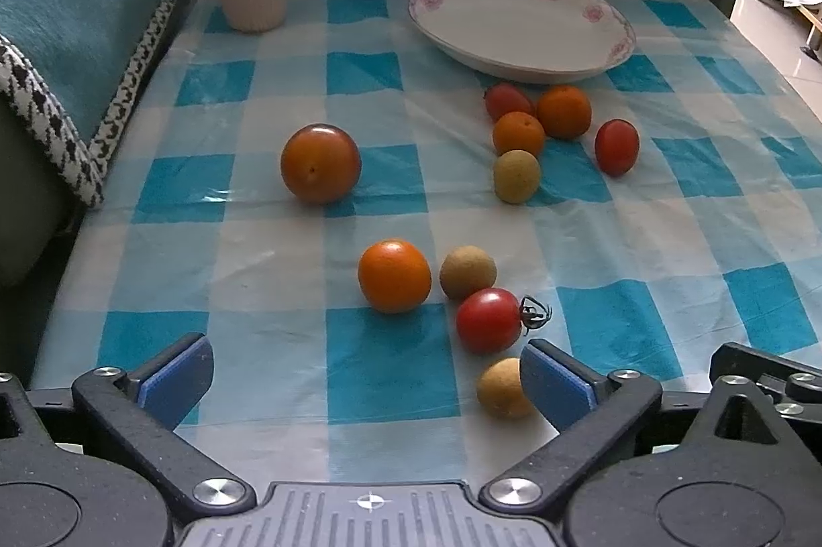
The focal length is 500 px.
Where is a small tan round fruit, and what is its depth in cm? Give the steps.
Position in the image: (470, 270)
Opposite edges: (440, 282), (492, 259)
Apparent span = sqrt((492 - 440)^2 + (282 - 259)^2) = 57 px
True span: about 2.7 cm
Depth = focal length * true span / apparent span = 500 * 2.7 / 57 = 23.7 cm
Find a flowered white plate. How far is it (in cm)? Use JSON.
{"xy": [518, 25], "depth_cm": 39.3}
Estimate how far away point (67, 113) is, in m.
0.24
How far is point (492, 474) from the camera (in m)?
0.18
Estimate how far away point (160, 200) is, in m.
0.28
